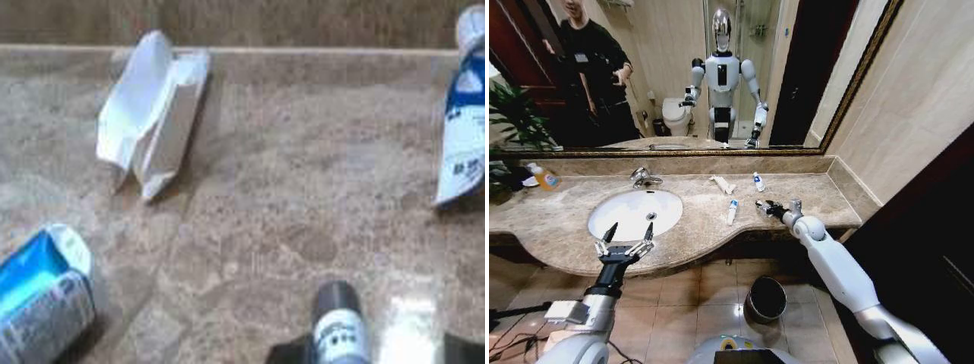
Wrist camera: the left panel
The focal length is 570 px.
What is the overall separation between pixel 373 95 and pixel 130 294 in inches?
7.48

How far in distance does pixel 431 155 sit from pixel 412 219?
1.98 inches

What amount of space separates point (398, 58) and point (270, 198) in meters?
0.152

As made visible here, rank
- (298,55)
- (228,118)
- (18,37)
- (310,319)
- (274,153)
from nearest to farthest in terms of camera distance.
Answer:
1. (310,319)
2. (274,153)
3. (228,118)
4. (298,55)
5. (18,37)

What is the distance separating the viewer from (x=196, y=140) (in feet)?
1.309

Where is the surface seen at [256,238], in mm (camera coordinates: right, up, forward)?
(8, -22, 304)

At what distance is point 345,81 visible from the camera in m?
0.410

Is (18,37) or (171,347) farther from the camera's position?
(18,37)

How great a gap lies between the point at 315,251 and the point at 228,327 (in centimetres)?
5.3

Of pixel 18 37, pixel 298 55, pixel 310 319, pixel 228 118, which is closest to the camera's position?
pixel 310 319

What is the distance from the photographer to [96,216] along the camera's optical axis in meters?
0.360

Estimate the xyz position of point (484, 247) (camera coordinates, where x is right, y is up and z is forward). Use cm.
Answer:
(11.3, -2.3, 25.3)

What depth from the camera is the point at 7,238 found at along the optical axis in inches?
14.47

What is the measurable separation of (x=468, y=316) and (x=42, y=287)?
18.0 cm

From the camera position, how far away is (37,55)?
1.990ft

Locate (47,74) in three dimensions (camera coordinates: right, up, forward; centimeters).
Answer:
(-17.3, 7.4, 56.1)

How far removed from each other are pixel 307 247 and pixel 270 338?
50mm

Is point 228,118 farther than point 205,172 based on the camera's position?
Yes

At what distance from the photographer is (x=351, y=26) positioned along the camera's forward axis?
436 millimetres

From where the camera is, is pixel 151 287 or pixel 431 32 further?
pixel 431 32

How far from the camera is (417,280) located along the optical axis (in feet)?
0.823

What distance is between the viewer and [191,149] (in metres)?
0.392

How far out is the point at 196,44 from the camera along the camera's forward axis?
520mm
